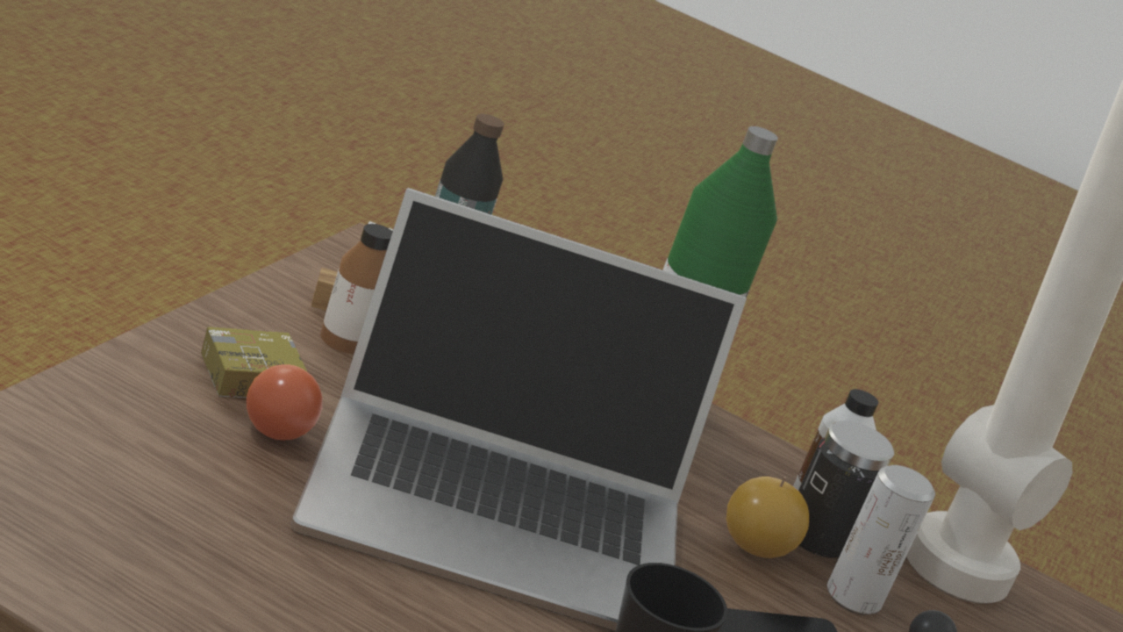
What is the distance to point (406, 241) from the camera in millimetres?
1673

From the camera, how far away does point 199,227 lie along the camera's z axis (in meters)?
3.850

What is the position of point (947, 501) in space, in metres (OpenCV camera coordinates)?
(0.804, 0.387, 3.810)

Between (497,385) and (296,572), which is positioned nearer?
(296,572)

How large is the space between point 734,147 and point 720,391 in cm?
157.0

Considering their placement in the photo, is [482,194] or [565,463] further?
[482,194]

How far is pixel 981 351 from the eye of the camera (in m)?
4.578

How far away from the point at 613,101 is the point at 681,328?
147.61 inches

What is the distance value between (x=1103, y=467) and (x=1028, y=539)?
0.519 meters

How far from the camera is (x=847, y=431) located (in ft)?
5.591

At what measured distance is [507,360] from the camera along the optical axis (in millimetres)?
1687

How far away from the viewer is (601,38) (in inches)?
231.85

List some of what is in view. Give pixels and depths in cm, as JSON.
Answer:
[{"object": "can", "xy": [880, 539], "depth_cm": 161.6}, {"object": "jar", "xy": [840, 484], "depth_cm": 168.4}]

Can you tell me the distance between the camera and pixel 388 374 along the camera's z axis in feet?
5.528

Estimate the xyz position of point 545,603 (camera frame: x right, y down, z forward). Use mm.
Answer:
(-13, 237, 1506)

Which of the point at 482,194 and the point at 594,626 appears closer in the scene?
the point at 594,626

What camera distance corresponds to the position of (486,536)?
1.556 meters

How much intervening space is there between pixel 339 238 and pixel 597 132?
3151 mm
